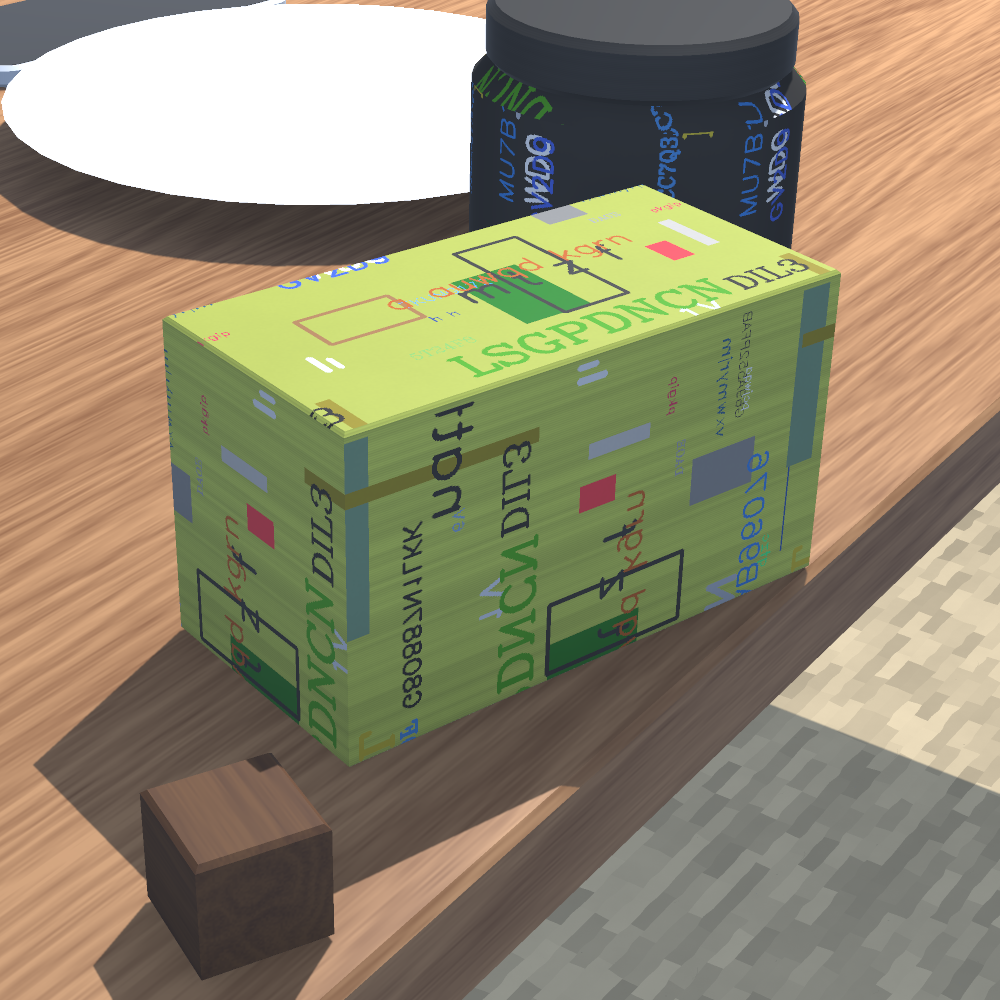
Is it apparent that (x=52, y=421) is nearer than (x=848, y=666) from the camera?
Yes

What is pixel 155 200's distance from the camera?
2.201 ft

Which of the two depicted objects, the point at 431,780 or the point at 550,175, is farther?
the point at 550,175

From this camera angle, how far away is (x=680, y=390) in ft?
1.40

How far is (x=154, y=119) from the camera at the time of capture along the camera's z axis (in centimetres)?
72.7

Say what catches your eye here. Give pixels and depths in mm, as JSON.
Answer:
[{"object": "cube", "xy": [238, 864], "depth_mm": 347}]

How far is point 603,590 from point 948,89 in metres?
0.42

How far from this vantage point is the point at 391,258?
0.44 metres

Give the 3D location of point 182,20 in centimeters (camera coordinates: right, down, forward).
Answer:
(-12.0, -18.1, 78.9)

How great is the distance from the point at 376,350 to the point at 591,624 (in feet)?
0.26

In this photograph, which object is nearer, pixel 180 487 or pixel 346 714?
pixel 346 714

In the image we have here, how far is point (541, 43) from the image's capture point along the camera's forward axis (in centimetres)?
49.9

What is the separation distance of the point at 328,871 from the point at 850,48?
55.8 cm

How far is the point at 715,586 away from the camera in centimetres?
46.0

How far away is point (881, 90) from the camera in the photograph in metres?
0.79

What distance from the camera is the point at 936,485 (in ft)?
1.75

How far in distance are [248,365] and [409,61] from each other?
0.41 metres

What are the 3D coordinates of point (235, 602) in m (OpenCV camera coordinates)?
(-0.054, 0.021, 0.427)
